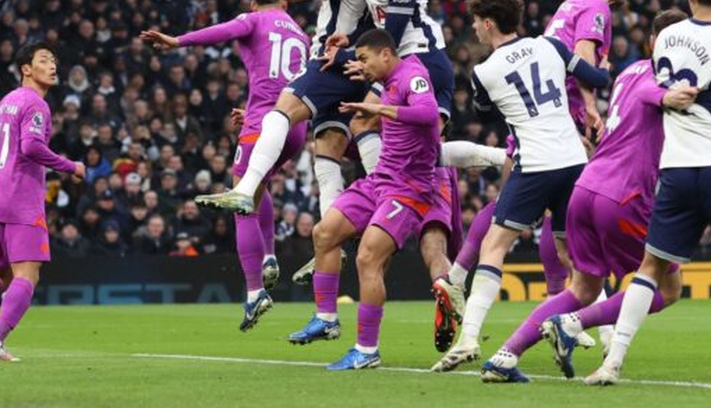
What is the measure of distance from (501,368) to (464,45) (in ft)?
71.1

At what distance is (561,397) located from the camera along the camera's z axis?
37.8 feet

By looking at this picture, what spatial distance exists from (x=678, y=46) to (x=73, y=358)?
550 centimetres

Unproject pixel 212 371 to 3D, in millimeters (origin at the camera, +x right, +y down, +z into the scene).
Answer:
(-909, 1065, 13906)

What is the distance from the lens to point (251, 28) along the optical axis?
17229 millimetres

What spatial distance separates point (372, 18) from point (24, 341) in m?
5.32

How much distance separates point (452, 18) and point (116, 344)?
16975mm

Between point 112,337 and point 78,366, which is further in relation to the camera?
point 112,337

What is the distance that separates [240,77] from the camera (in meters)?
31.6

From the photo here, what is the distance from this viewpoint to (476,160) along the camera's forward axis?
15.6 m

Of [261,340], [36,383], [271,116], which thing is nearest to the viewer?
[36,383]

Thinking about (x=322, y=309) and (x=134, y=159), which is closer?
(x=322, y=309)

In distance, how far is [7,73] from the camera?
99.0 feet

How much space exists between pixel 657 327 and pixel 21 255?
751 centimetres

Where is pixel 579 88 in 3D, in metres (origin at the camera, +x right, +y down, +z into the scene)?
(1.52, -0.79, 14.97)

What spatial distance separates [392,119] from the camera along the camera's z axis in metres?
13.3

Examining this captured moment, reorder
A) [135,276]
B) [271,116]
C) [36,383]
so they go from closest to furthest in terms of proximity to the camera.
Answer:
[36,383], [271,116], [135,276]

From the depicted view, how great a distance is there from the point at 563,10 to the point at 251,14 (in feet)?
12.6

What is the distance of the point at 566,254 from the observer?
1591 cm

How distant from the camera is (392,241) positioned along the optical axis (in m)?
13.4

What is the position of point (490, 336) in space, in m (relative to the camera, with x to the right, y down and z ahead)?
(1.16, 1.14, 19.03)

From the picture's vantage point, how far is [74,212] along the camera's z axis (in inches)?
1136

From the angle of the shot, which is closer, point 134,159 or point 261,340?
point 261,340
